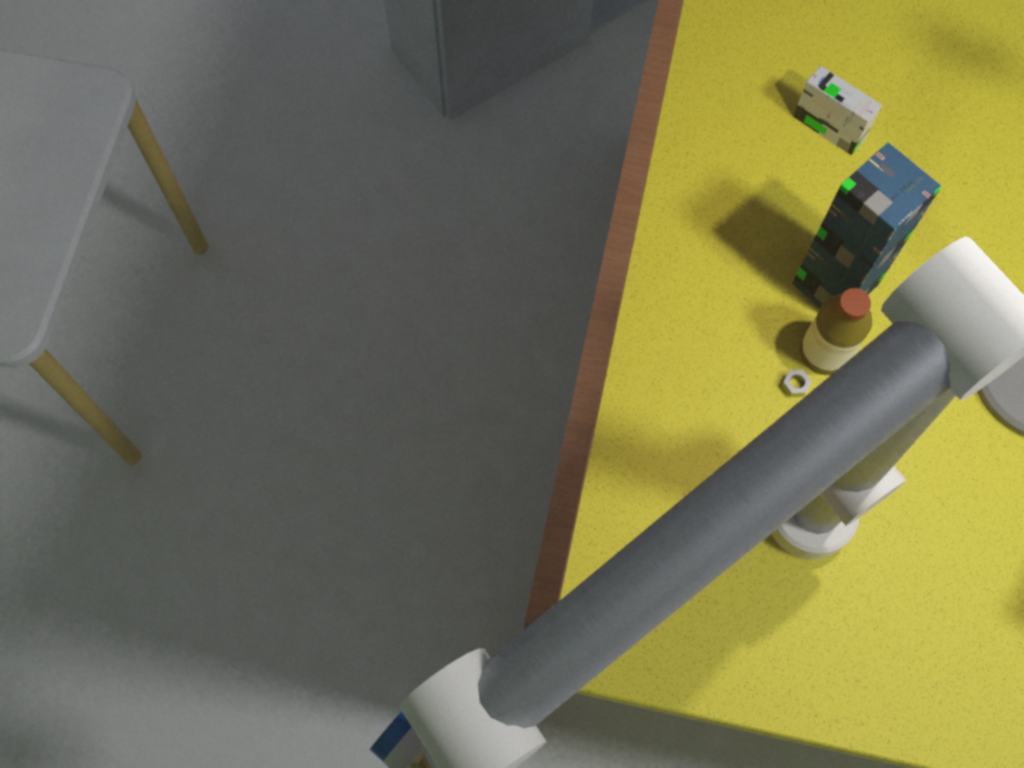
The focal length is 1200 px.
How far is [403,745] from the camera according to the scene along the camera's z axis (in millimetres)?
971

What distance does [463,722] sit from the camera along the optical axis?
2.476 ft

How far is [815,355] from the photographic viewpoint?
4.149 feet

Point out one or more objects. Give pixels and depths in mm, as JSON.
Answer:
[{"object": "box", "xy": [866, 226], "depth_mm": 1149}, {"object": "nut", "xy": [801, 378], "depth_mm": 1284}]

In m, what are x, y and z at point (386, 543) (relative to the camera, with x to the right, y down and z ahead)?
(-0.194, 0.246, 1.857)

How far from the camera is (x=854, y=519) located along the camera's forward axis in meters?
1.08

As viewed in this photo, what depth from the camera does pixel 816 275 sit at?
50.40 inches

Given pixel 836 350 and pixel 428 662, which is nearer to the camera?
pixel 836 350

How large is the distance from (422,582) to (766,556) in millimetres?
740

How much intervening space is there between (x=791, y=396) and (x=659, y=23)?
0.44 metres

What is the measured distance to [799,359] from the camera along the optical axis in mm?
1301

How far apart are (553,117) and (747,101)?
2.492ft

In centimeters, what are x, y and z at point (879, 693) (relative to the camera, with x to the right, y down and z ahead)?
(35.8, 30.1, 117.2)

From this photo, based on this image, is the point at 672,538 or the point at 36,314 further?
the point at 36,314

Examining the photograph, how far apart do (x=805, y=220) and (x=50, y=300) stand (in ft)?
3.02

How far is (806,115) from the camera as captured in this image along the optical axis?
139.3cm

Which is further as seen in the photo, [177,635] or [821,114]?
[177,635]

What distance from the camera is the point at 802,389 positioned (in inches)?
50.13
